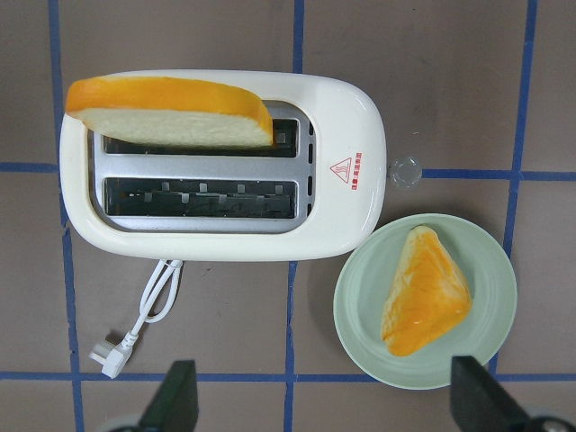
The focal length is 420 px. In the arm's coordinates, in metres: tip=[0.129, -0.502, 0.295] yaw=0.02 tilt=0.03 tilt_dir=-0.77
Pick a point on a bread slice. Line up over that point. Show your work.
Bread slice: pixel (428, 301)
Going straight down, the gripper lands at: (296, 238)
Offset right in the picture ≈ 0.131 m
Offset up in the picture ≈ -0.060 m
Picture right, in the arm's axes = (cos(yaw), sin(yaw)) = (cos(0.02), sin(0.02)) = (1.000, 0.020)
Picture up, in the arm's axes = (-sin(yaw), cos(yaw)) = (-0.020, 1.000)
Move = offset right · picture right + offset up · picture up = 0.131 · (1.000, 0.020) + (-0.060) · (-0.020, 1.000) = (0.132, -0.057) m
Goal = tip + move = (0.129, -0.502) + (0.132, -0.057) = (0.261, -0.559) m
Length of the move = √(0.132² + (-0.057)²) = 0.144 m
Lined up before moving (within 0.02 m)? 0.144 ≥ 0.02, so no
